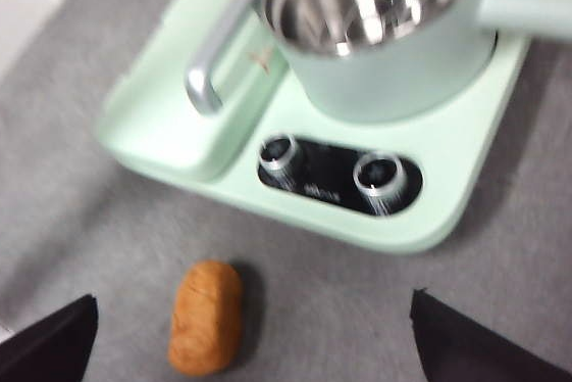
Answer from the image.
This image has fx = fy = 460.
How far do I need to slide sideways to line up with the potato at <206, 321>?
Around 3.7 cm to the left.
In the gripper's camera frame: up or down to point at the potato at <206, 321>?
Down.
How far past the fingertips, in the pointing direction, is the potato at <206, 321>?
Around 18.8 cm to go.
